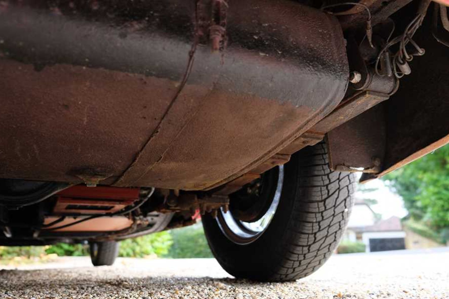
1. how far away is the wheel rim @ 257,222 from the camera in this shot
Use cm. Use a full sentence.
The wheel rim @ 257,222 is at a depth of 188.1 centimetres.
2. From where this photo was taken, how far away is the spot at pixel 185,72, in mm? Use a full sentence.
In this image, the depth of the spot at pixel 185,72 is roughly 1123 millimetres.
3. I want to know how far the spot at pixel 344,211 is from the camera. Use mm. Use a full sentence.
Relative to the camera, the spot at pixel 344,211 sits at a depth of 1704 millimetres.
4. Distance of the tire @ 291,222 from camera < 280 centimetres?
Yep
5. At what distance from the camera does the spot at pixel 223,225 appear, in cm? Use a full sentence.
Measured from the camera, the spot at pixel 223,225 is 199.1 centimetres away.
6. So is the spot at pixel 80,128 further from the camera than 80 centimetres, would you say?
Yep
